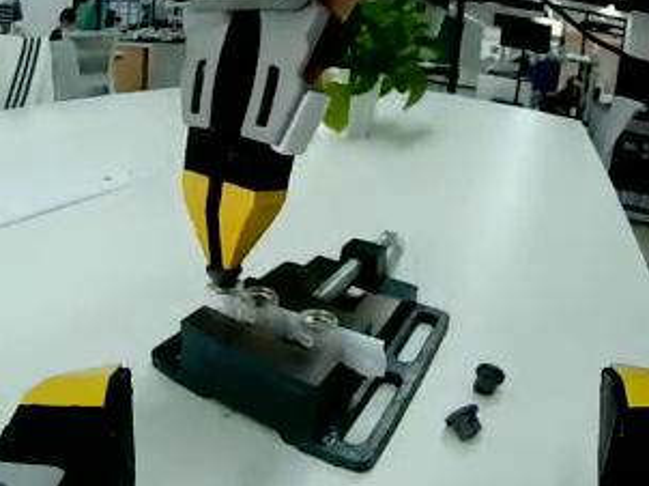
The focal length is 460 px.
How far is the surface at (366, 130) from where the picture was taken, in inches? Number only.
33.9

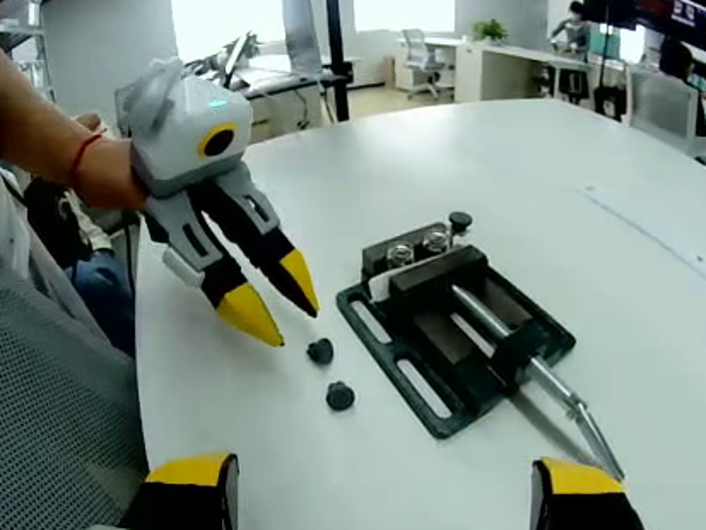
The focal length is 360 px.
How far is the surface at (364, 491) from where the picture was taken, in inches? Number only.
7.1

